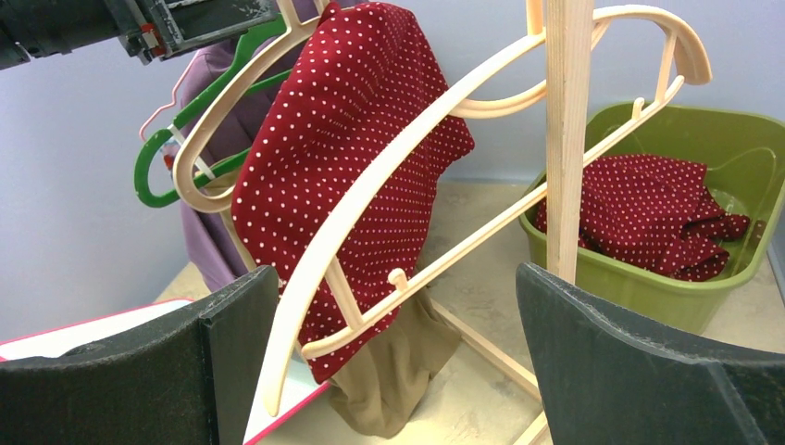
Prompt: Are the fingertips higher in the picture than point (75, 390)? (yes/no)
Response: yes

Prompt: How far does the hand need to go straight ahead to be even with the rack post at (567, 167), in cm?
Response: 10.6cm

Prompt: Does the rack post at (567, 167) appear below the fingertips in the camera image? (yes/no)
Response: no

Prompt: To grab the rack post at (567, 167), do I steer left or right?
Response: right

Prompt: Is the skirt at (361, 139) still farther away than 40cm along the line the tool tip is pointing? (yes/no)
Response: no

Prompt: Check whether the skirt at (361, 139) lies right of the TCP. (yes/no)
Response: no

